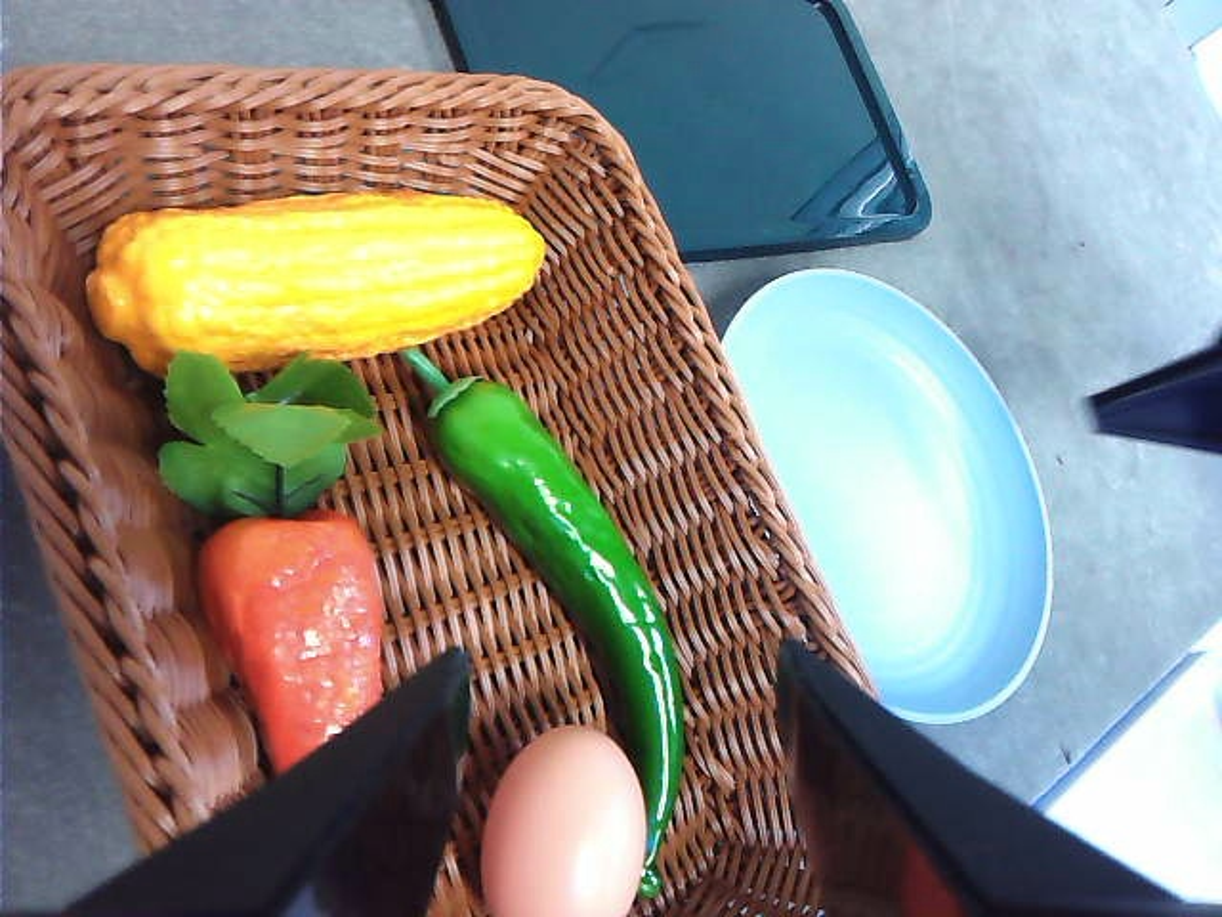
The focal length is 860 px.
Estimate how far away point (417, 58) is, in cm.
34.7
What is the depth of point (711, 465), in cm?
29.0
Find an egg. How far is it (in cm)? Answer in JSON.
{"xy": [562, 854], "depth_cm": 22.6}
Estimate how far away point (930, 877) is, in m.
0.07
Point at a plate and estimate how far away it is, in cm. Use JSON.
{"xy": [892, 440], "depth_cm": 42.3}
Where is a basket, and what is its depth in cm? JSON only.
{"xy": [608, 348], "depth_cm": 30.7}
